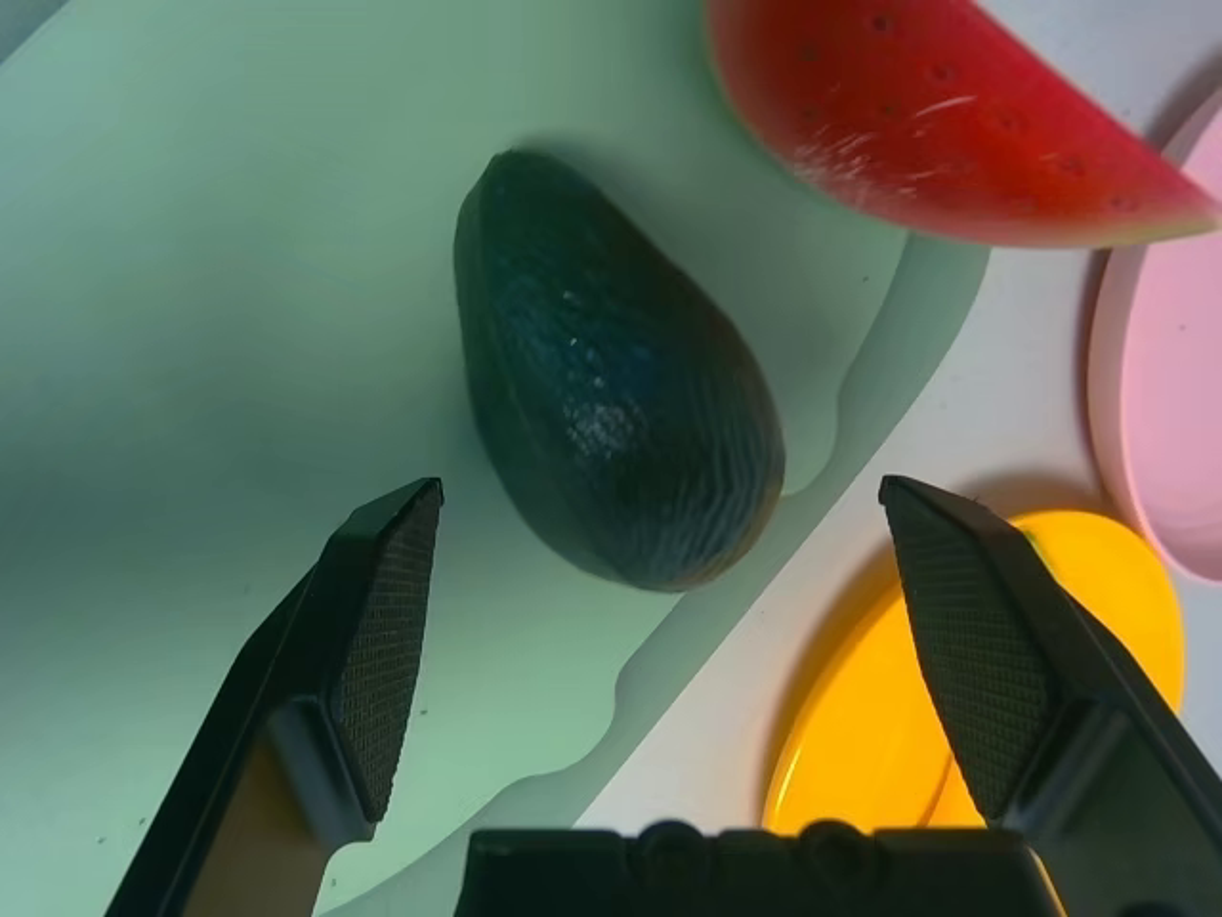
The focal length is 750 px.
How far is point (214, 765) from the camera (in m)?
0.07
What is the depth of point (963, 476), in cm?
23.4
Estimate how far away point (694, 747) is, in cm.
21.5
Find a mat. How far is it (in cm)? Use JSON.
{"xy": [191, 285], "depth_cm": 14.9}
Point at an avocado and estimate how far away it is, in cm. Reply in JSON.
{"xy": [611, 394], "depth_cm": 14.8}
